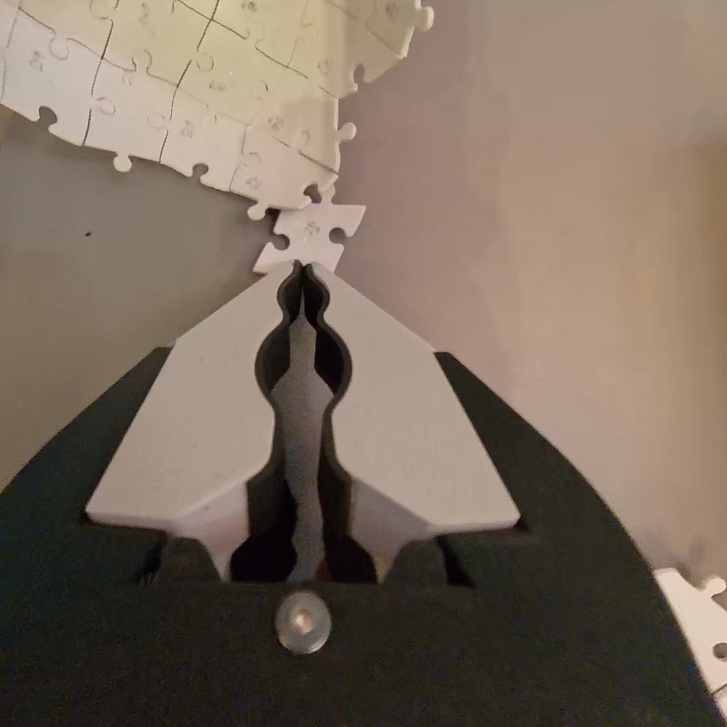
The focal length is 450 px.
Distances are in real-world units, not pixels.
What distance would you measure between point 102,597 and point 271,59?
6.14 inches

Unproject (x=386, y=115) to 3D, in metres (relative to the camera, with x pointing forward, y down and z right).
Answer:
(0.161, -0.093, 0.008)

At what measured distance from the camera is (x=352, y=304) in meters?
0.110

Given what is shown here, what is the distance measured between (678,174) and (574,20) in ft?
0.236

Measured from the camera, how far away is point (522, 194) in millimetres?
169

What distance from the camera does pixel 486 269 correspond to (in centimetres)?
16.6

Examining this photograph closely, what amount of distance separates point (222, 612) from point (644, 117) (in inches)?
8.42

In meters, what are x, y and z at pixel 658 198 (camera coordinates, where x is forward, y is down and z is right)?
(0.178, -0.063, 0.107)

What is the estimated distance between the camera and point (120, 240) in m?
0.141

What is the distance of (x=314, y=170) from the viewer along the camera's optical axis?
0.476ft

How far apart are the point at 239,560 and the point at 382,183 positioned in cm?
13.5

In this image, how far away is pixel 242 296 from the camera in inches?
4.23

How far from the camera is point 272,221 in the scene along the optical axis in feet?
0.498

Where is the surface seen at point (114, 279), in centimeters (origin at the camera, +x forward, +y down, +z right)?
(14.1, -2.9, -8.5)

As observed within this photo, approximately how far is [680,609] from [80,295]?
216 millimetres

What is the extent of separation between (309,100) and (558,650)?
15.2 centimetres

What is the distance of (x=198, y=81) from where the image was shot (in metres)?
0.138

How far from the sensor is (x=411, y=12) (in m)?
0.113
